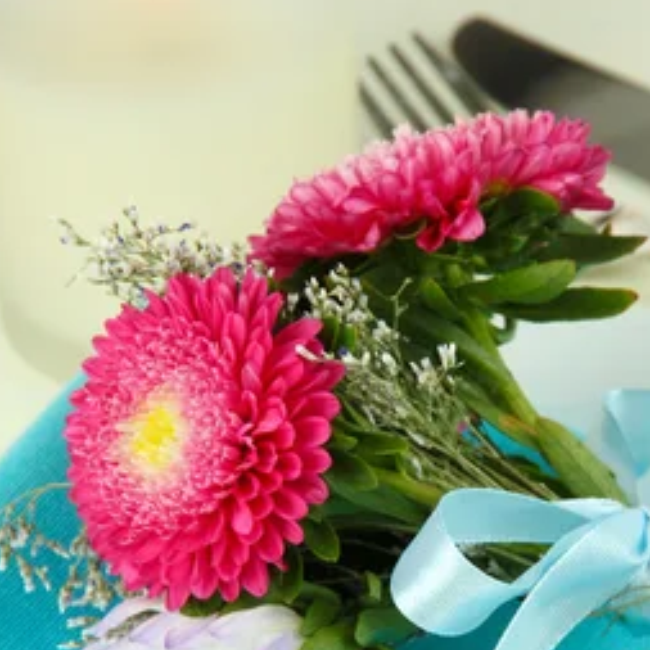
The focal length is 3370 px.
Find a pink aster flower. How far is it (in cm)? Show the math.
Pixel: (432, 186)
Endpoints: (253, 235), (594, 145)
Span in the image = sqrt((594 - 253)**2 + (235 - 145)**2) = 353 px
True span ~ 6.6 cm
Distance = focal length * true span / span in the image = 3370 * 6.6 / 353 = 63.0 cm
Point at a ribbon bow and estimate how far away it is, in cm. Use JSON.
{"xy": [561, 576], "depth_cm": 60.7}
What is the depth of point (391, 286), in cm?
64.0
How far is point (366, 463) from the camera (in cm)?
60.0
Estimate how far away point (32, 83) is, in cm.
75.8
